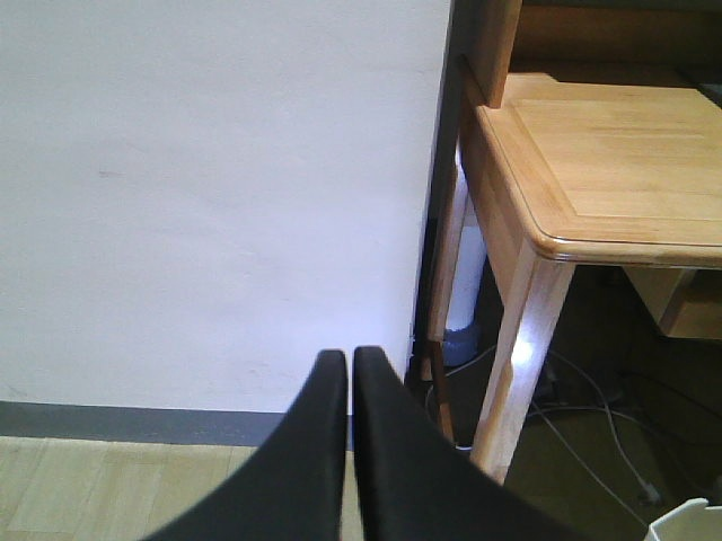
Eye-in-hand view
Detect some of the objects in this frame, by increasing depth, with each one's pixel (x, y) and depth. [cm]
1. wooden desk: [568, 162], 60.0 cm
2. grey power cable: [651, 493], 110.2 cm

